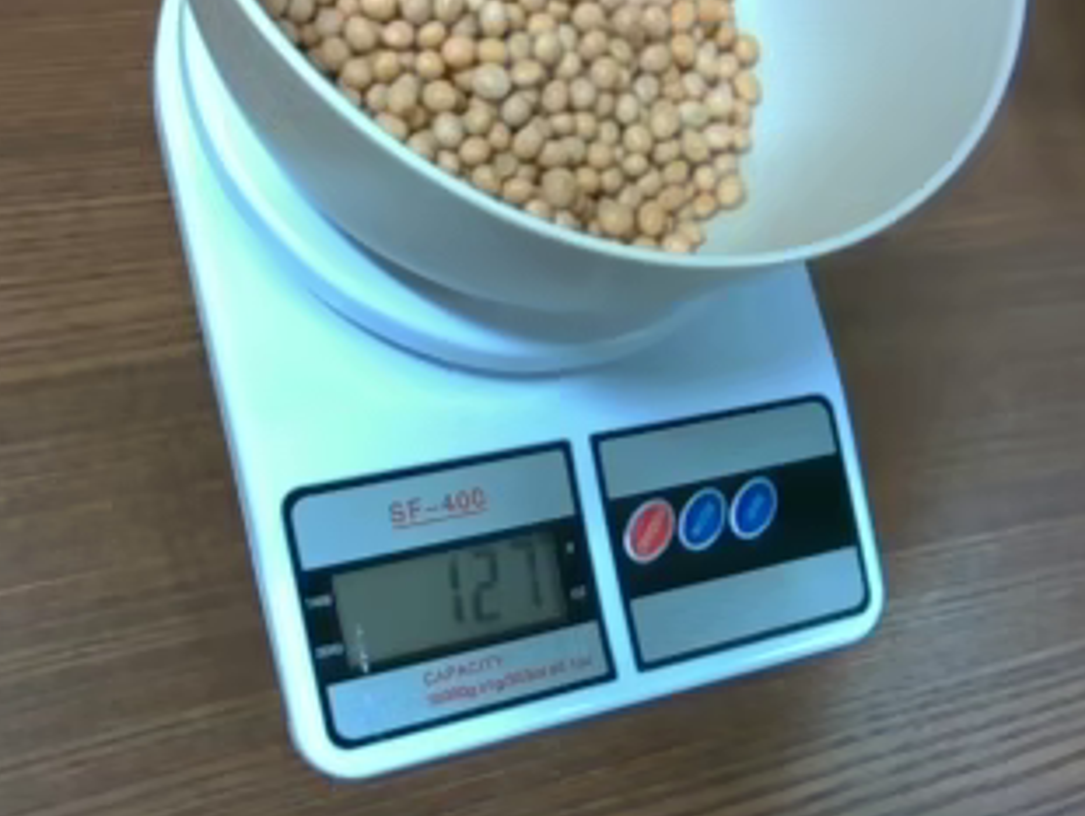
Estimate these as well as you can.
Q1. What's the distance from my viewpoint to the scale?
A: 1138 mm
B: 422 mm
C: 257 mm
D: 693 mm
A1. C

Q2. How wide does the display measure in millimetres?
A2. 21 mm

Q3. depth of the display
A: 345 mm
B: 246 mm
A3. B

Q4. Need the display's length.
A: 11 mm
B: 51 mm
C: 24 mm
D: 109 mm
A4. B

